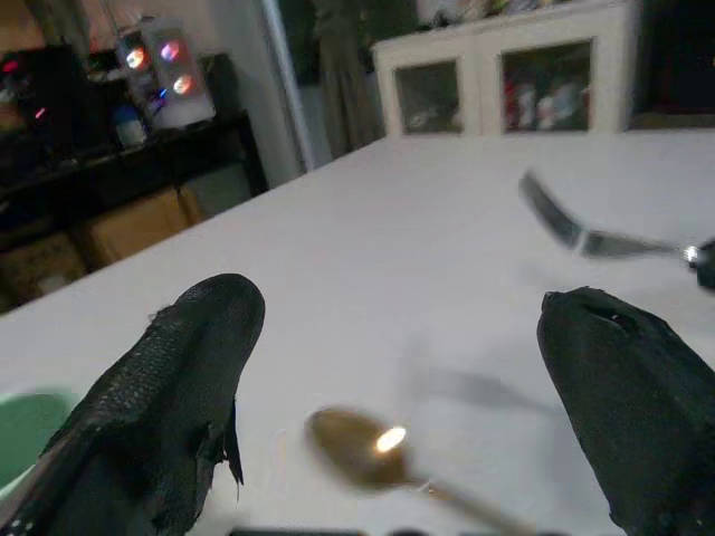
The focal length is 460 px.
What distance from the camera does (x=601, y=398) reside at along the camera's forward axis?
0.08 meters

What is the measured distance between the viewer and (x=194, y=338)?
7.0cm

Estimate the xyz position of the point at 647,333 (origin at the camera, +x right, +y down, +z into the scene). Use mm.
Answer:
(47, 11, 74)

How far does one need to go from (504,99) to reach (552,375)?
1114 mm

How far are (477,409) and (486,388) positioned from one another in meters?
0.02

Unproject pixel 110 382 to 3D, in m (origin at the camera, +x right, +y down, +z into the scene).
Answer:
(-0.034, 0.016, 0.061)

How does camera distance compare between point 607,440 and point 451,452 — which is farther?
point 451,452

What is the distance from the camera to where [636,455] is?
7.0 cm

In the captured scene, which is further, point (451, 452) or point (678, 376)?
point (451, 452)

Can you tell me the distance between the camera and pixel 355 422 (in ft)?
0.88

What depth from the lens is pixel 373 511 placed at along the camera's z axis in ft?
0.76

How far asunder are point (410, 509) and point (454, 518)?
2.2cm

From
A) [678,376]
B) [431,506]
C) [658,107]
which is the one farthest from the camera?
[658,107]

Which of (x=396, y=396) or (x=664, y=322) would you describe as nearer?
(x=664, y=322)

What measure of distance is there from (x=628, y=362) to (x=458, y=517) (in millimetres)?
181

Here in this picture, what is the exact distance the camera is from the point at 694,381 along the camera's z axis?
64 mm

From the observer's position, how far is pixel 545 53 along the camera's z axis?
3.249ft

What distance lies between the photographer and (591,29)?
0.90 metres

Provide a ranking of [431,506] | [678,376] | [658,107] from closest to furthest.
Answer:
[678,376] → [431,506] → [658,107]

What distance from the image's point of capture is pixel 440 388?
0.961 ft

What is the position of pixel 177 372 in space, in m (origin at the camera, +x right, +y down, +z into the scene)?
(-0.026, 0.015, 0.064)

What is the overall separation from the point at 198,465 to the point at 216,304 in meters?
0.03
